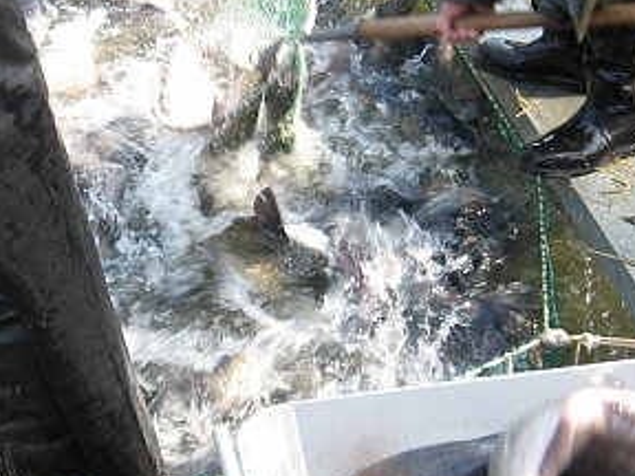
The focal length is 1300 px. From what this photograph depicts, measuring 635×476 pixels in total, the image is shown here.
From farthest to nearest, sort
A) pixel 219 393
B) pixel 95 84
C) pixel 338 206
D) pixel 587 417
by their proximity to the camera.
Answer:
pixel 95 84 → pixel 338 206 → pixel 219 393 → pixel 587 417

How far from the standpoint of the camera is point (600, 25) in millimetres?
4230

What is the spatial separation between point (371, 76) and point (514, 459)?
11.9 ft

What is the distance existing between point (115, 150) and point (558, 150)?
185 cm

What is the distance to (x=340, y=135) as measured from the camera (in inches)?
215

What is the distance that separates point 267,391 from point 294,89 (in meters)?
1.48

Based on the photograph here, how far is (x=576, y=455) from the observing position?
2.43m

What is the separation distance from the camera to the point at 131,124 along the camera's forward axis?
555cm

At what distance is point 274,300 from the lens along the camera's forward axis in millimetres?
4624

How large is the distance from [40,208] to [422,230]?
2836mm

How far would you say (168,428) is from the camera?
161 inches

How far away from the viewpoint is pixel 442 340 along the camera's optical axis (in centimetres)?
438

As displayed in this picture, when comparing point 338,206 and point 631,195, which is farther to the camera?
point 338,206

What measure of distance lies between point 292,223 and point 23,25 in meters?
2.84

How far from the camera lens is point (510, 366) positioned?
348cm

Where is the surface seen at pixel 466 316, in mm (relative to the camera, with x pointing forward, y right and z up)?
(4457, 499, -262)

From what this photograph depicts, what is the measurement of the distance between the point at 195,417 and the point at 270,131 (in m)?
1.53

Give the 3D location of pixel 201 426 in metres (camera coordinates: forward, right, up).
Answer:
(4.11, -0.37, -0.59)

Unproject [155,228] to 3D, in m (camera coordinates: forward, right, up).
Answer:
(4.98, -0.62, 0.04)

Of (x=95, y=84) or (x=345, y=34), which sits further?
(x=95, y=84)

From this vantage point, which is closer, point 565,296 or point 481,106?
point 565,296

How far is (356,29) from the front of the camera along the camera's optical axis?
15.1ft

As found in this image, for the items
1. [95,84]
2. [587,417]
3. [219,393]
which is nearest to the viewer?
[587,417]
